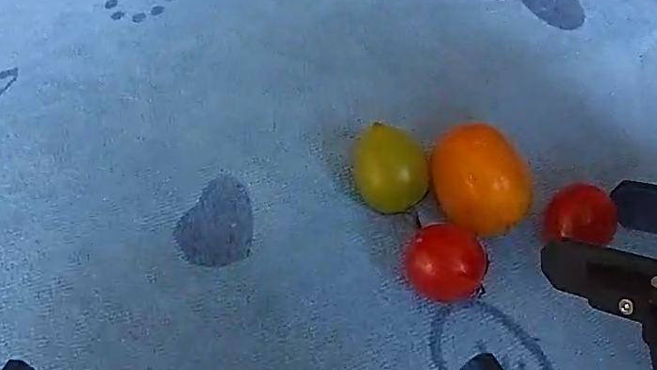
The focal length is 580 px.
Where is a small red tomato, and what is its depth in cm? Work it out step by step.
Position in the image: (444, 260)
Edge pixels: (445, 223), (445, 303)
Size in the image = 303 - 223 = 80 px
Real size: about 2.7 cm
Depth = focal length * real size / size in the image = 580 * 2.7 / 80 = 19.6 cm
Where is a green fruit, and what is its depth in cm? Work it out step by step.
Position in the image: (387, 168)
Edge pixels: (390, 126), (390, 214)
Size in the image = 214 - 126 = 88 px
Real size: about 3.1 cm
Depth = focal length * real size / size in the image = 580 * 3.1 / 88 = 20.4 cm
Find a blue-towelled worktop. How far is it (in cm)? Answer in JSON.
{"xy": [255, 109], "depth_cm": 24.4}
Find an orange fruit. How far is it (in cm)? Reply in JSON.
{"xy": [480, 178], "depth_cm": 18.7}
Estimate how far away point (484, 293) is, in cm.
19.1
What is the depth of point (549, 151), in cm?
22.3
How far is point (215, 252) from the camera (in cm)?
20.9
